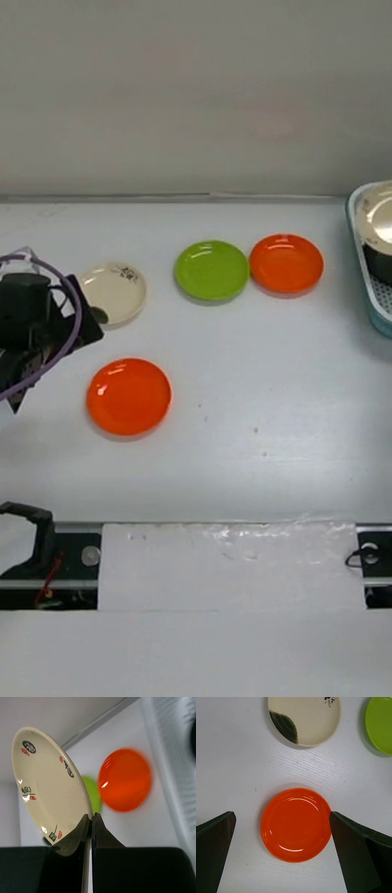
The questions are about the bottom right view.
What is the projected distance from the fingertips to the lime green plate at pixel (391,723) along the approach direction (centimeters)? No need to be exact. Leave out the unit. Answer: 28
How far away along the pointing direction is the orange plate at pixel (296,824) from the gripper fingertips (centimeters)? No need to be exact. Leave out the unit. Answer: 8
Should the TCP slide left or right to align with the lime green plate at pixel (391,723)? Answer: right
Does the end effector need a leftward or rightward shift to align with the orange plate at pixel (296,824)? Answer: right
